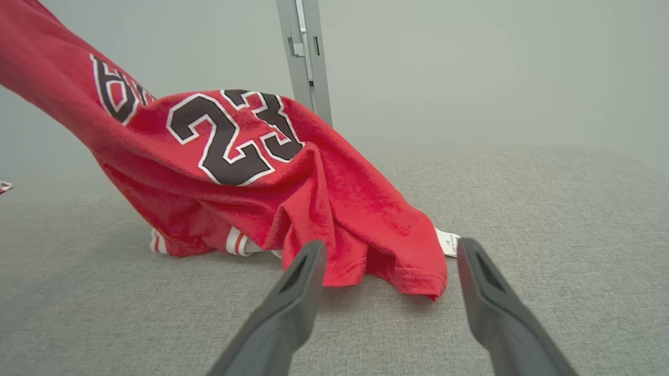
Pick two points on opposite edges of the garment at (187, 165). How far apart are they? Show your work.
Actual size ≈ 12.8 cm
Endpoints: (158, 236), (219, 90)
Size in the image = √((219 - 158)² + (236 - 90)²) = 158 px
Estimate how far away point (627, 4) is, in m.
0.624
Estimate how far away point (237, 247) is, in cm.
26.5
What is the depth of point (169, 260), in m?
0.279
